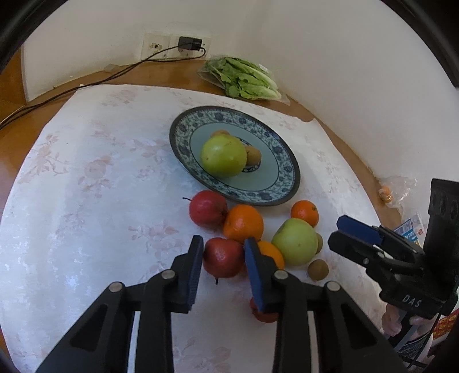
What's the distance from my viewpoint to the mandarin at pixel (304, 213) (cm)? 17 centimetres
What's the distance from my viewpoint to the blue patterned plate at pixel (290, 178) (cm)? 22 centimetres
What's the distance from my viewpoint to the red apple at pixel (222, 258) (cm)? 12 centimetres
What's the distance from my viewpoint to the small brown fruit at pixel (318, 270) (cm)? 15 centimetres
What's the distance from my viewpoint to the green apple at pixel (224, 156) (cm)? 16 centimetres
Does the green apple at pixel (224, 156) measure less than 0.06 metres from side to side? yes
